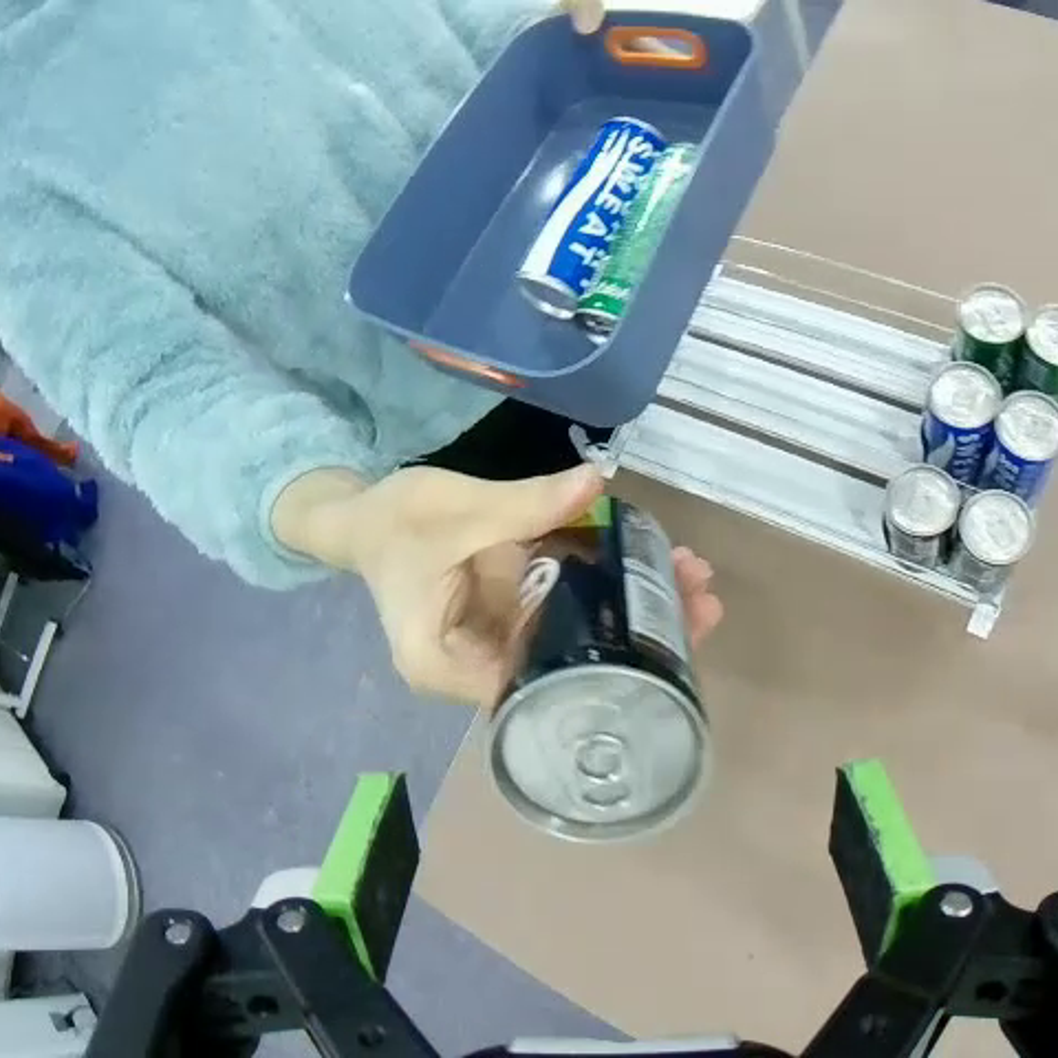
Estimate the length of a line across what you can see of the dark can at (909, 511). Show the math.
True size: about 4.8 cm
Opposite edges: (886, 504), (952, 524)
Apparent size = sqrt((952 - 886)^2 + (524 - 504)^2) = 69 px
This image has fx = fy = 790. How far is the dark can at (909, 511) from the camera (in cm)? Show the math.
Depth = focal length * true size / apparent size = 790 * 4.8 / 69 = 55.0 cm
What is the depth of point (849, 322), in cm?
70.2
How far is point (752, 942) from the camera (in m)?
0.58
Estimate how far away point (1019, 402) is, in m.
0.50
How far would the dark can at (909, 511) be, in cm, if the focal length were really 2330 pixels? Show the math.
Depth = focal length * true size / apparent size = 2330 * 4.8 / 69 = 162.1 cm
